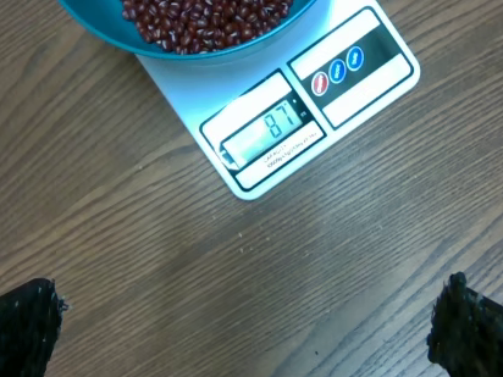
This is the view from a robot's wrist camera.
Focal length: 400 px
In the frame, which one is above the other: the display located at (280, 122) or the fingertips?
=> the display located at (280, 122)
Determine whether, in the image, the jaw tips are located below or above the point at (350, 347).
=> above
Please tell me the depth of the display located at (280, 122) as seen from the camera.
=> 26.7 cm
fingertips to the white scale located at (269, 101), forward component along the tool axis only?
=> 18.6 cm
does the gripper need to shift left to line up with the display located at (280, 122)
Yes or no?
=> no
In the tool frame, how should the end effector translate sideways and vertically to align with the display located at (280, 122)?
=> 1.8 cm to the right, 2.1 cm down
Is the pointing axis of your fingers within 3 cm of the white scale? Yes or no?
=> yes
